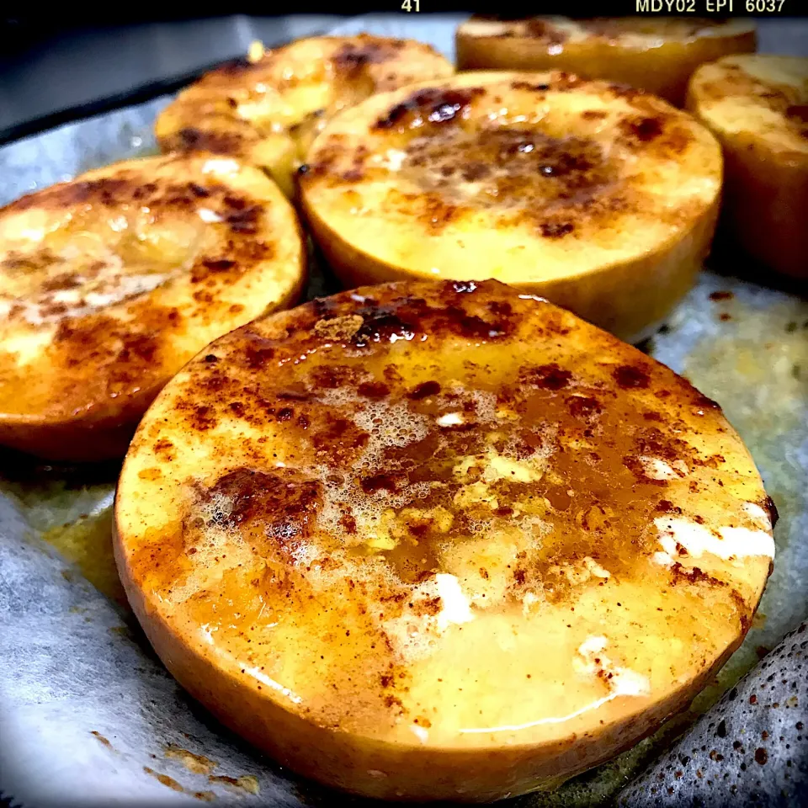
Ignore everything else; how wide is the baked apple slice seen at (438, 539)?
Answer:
0.076 m
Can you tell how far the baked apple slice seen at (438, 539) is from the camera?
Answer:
0.144 m
